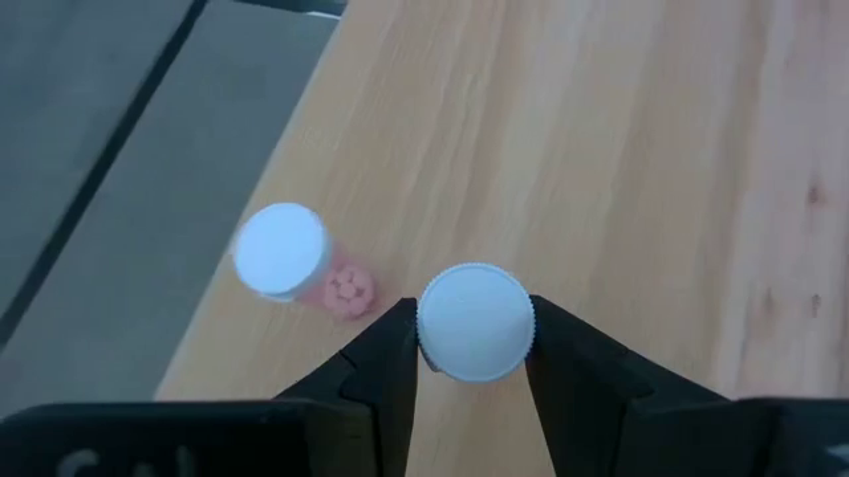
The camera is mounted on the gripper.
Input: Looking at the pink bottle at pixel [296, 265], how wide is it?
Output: It's about 2.2 cm across.
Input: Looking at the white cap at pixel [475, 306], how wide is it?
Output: It's about 2.5 cm across.
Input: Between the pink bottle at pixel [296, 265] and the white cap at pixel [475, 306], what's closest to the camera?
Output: The nearer one is the white cap.
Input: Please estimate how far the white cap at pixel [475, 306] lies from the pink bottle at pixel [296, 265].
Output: My estimate is 5.1 cm.
